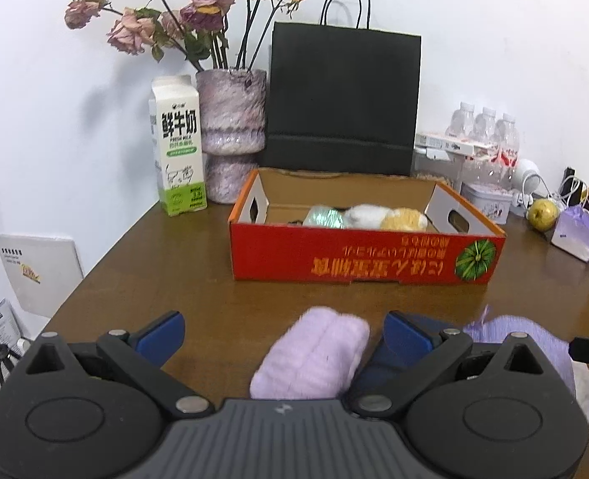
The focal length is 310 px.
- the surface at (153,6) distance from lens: 46.8cm
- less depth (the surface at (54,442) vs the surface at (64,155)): the surface at (54,442)
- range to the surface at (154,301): 30.3cm
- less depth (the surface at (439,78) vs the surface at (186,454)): the surface at (186,454)
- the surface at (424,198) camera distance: 53.2cm
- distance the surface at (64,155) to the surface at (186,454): 84.0cm
